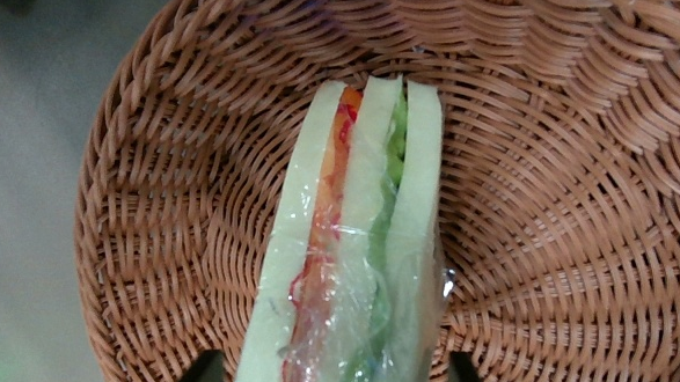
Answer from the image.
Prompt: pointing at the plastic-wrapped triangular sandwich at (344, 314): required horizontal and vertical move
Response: Adjust 0.2 inches to the right and 1.3 inches up.

